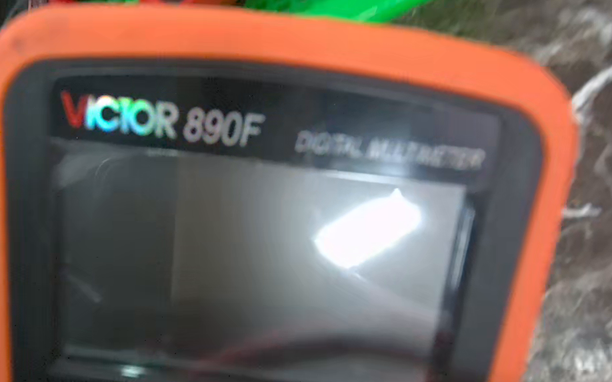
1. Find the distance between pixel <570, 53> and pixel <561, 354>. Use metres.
0.141
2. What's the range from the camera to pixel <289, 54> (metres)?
0.057
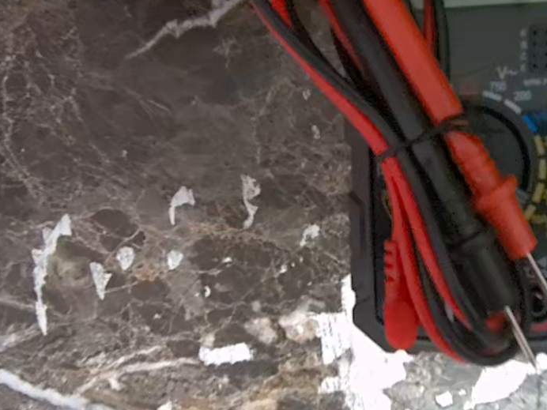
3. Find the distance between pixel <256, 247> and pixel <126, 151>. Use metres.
0.054
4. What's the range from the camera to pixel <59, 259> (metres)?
0.209
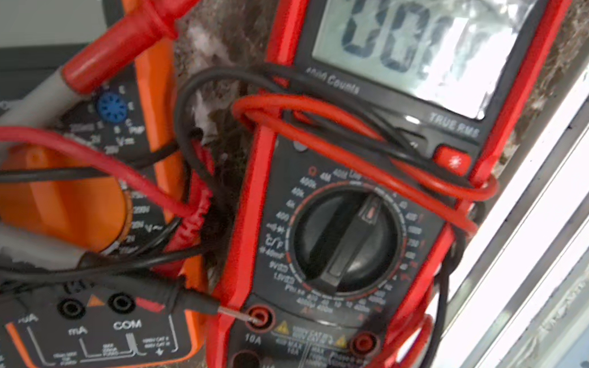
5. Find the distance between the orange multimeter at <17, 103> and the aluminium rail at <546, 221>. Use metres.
0.218
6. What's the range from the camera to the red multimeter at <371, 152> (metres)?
0.113
